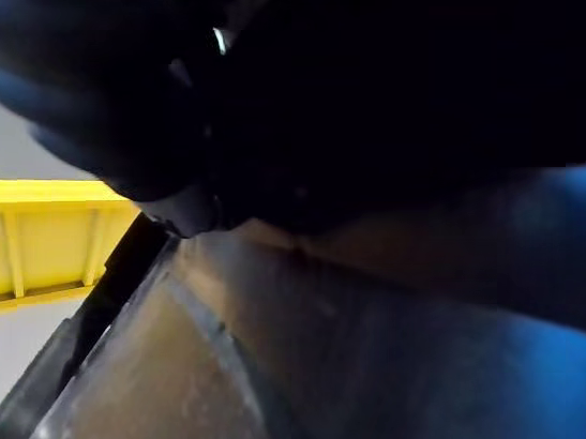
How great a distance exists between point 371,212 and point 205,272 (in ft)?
0.22

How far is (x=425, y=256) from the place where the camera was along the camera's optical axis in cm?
6.9

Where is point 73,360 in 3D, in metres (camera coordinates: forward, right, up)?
(0.179, -0.123, -0.079)

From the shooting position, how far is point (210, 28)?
0.06 metres

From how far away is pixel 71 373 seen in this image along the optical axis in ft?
0.57

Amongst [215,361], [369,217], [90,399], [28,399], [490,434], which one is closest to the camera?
[490,434]

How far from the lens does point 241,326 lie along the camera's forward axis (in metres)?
0.10

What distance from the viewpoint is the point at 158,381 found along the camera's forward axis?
11.2cm

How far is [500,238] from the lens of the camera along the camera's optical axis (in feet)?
0.21

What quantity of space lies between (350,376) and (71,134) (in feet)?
0.25

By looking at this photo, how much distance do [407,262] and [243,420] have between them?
2.35 inches

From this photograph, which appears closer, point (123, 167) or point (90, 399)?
point (123, 167)

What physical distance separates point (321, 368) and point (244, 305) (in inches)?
1.26

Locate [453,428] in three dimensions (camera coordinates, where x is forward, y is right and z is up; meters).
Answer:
(0.057, 0.027, -0.035)

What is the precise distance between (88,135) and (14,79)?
14 millimetres

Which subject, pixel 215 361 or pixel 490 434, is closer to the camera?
pixel 490 434

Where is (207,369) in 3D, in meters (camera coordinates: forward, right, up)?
(0.100, -0.026, -0.046)

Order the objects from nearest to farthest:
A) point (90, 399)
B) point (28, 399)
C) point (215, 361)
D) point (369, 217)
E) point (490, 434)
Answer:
point (490, 434), point (369, 217), point (215, 361), point (90, 399), point (28, 399)

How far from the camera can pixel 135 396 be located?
15.4cm

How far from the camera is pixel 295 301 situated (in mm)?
85

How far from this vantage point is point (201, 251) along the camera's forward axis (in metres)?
0.12

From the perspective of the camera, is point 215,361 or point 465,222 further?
point 215,361

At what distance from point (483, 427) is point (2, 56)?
9.8 cm
